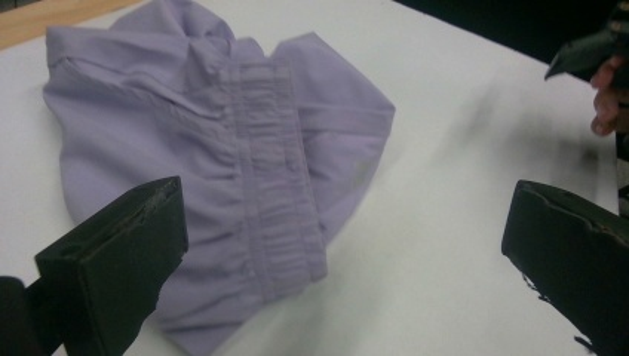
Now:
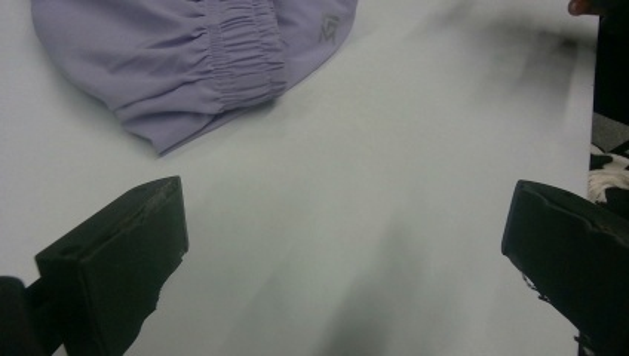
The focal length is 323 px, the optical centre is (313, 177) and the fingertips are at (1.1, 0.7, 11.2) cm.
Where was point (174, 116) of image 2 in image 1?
[215, 328]
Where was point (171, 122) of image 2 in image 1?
[212, 332]
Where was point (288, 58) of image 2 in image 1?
[321, 215]
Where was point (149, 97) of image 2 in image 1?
[191, 311]
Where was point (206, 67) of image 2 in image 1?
[248, 274]
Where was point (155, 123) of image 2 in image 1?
[196, 334]
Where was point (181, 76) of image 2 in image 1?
[224, 287]
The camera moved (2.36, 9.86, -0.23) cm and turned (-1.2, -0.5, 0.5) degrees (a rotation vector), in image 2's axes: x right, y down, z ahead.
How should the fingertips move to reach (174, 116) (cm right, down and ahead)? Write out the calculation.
Match in image 1: (215, 328)
Lens distortion: small
With the camera's turn undone = (215, 328) rotated by (1.2, 0.5, -0.5) degrees = (220, 320)
Shift in y = 320 - 116 = 204 px
Pixels from centre = 320 - 177 = 143 px
Depth = (focal length * move down - pixels from centre * move ahead) / shift = (323 * 9.86 - 143 * (-0.23)) / 204 = (3184.78 - (-32.89)) / 204 = 3217.67 / 204 = 15.8 cm
Right of the camera = (x - centre x) * depth / focal length = (174 - 313) * 15.8 / 323 = -6.8 cm
Down from the camera = (y - centre y) * depth / focal length = (116 - 177) * 15.8 / 323 = -3.0 cm
From the fingertips = (right, down, depth) - fingertips = (-6.8, -3.0, 15.8) - (1.1, 0.7, 11.2) = (-7.9, -3.7, 4.6) cm
Between the fingers? no
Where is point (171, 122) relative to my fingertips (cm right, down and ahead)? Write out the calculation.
Match in image 1: (212, 332)
Lens distortion: small
With the camera's turn undone = (212, 332) rotated by (1.2, 0.5, -0.5) degrees = (217, 324)
Shift in y = 324 - 122 = 202 px
Pixels from centre = 324 - 177 = 147 px
Depth = (focal length * move down - pixels from centre * move ahead) / shift = (323 * 9.86 - 147 * (-0.23)) / 202 = (3184.78 - (-33.81)) / 202 = 3218.59 / 202 = 15.9 cm
Right of the camera = (x - centre x) * depth / focal length = (171 - 313) * 15.9 / 323 = -7.0 cm
Down from the camera = (y - centre y) * depth / focal length = (122 - 177) * 15.9 / 323 = -2.7 cm
From the fingertips = (right, down, depth) - fingertips = (-7.0, -2.7, 15.9) - (1.1, 0.7, 11.2) = (-8.1, -3.4, 4.7) cm
Between the fingers? no
